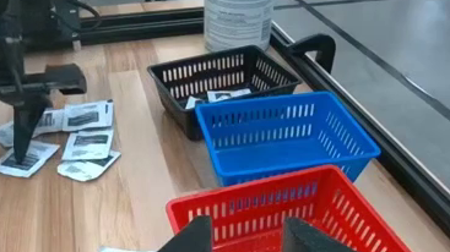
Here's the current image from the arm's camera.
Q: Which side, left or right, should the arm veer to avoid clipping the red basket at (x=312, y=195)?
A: Left
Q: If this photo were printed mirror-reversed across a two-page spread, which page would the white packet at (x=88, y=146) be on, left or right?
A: Right
